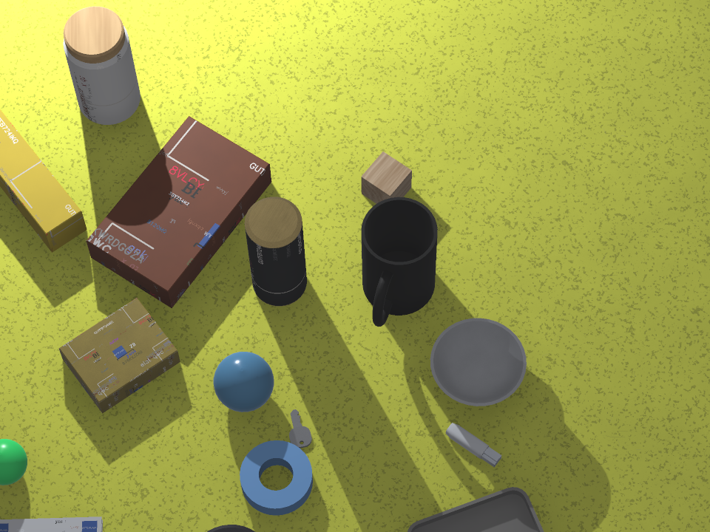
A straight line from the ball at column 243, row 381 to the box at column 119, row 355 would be 0.4 feet long.
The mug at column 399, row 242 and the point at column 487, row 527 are 1.0 feet apart.
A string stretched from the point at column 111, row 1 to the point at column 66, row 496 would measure 1.8 feet.
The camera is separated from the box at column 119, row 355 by 6.3 feet.
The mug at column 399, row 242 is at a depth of 6.5 feet.
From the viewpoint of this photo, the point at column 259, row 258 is 6.2 feet away.
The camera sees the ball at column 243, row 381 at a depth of 6.2 feet.
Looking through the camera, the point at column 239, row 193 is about 6.6 feet away.
